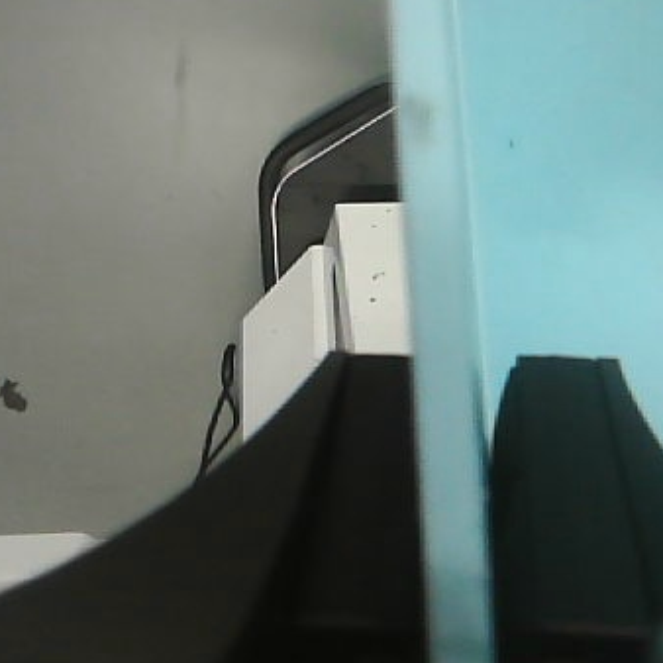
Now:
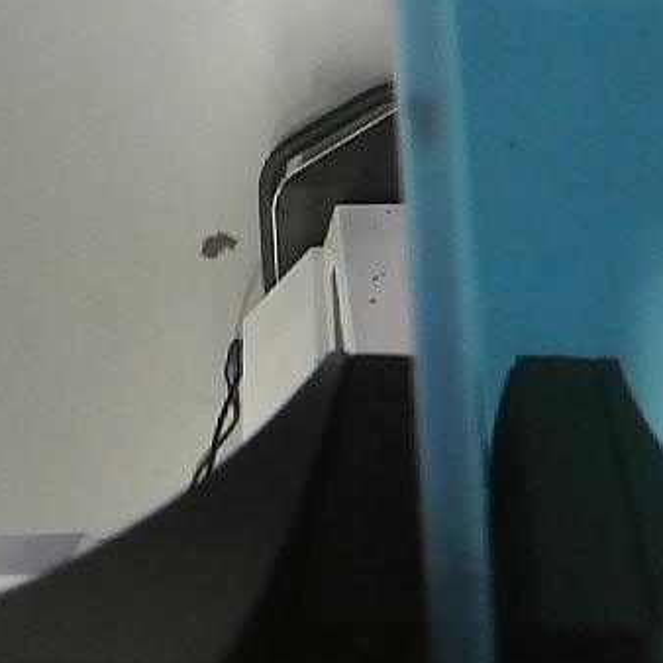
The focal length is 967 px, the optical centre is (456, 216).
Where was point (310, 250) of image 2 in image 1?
[310, 248]
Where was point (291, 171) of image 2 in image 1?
[291, 170]
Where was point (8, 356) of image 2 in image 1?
[6, 354]
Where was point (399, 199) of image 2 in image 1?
[398, 197]
